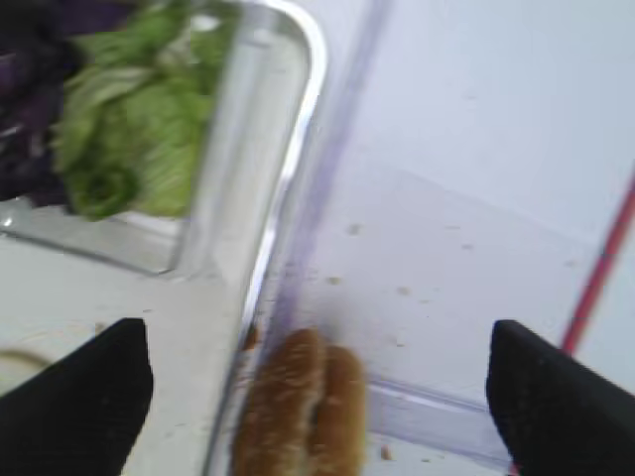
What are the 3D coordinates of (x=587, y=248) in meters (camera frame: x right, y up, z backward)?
(0.149, -0.014, -0.273)

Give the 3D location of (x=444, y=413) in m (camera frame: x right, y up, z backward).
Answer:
(0.075, -0.115, -0.296)

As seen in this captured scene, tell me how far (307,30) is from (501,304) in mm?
188

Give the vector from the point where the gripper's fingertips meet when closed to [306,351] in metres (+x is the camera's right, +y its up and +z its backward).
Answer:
(-0.007, -0.030, -0.118)

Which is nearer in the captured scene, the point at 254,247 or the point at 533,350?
the point at 533,350

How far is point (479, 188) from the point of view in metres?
0.271

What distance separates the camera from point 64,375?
0.291ft

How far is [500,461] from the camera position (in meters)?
0.300

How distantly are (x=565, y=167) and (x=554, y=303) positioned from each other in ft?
0.257

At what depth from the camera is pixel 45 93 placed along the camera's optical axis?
258 mm

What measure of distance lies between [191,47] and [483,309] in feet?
0.720

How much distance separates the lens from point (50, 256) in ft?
0.965

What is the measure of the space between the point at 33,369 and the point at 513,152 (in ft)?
1.009

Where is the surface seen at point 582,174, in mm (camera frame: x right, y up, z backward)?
(143, 27, -265)

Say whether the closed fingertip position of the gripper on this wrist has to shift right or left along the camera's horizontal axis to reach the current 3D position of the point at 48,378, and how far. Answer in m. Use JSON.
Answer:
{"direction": "left", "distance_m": 0.049}

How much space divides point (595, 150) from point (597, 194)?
24mm

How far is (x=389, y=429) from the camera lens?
300 mm

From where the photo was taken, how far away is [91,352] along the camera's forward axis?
0.097m

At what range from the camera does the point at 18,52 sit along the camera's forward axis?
24.8 centimetres

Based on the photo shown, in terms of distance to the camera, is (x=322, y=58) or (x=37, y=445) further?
(x=322, y=58)

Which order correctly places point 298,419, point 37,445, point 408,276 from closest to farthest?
point 37,445 → point 298,419 → point 408,276

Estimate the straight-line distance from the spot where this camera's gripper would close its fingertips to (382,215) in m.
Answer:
0.166

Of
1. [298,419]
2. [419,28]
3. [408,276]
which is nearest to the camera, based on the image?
[298,419]

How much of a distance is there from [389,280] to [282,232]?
69mm

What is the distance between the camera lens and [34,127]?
0.870ft

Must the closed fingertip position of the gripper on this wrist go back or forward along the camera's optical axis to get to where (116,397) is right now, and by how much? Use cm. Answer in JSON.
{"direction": "back", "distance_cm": 1.8}
